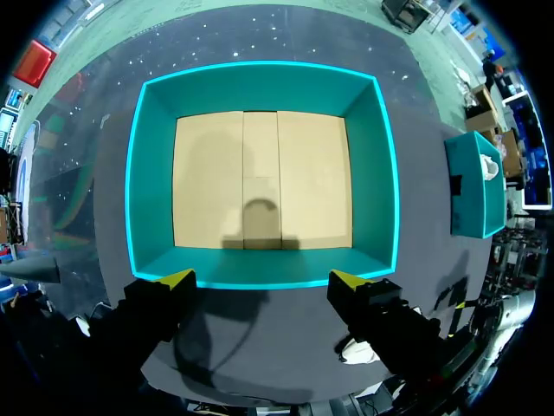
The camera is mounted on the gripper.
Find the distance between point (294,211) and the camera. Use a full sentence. The distance between the lens and point (294,211) is 33.5 centimetres.
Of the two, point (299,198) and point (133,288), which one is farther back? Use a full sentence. Given point (299,198) and point (133,288), the farther one from the lens is point (299,198).
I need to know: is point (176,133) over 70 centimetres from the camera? no
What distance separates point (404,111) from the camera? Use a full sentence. In camera coordinates, point (404,111) has a depth of 34.3 centimetres.
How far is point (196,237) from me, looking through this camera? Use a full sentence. Seen from the camera, point (196,237) lies at a depth of 33.0 centimetres.
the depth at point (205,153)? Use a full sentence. In camera coordinates, point (205,153) has a depth of 32.7 centimetres.
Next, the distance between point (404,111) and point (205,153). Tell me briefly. Straight-line distance, point (404,111) to point (205,153): 51.0 centimetres.
